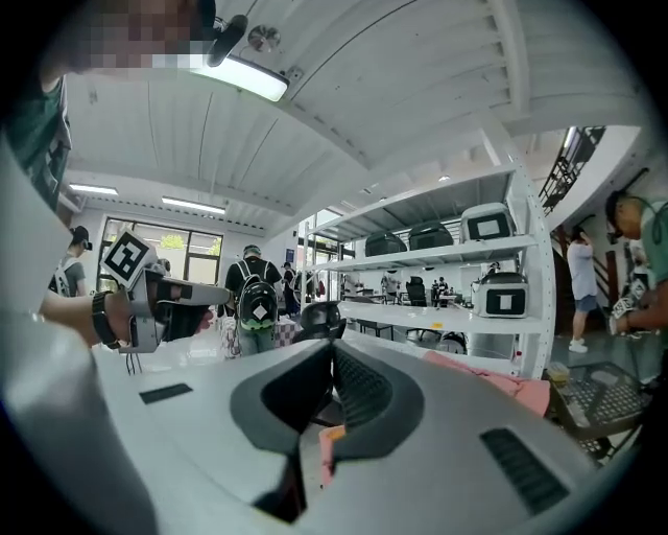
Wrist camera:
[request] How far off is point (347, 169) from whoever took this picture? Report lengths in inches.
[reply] The camera is 83.1 in from point (347, 169).
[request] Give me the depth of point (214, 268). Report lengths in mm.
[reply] Close to 3948 mm.
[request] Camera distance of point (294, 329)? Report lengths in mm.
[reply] Roughly 1827 mm from the viewpoint.
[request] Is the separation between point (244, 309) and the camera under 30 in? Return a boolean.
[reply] False
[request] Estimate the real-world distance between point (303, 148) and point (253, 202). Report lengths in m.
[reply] Roughly 1.562 m in a straight line.
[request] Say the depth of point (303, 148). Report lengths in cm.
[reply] Maybe 171.1 cm.
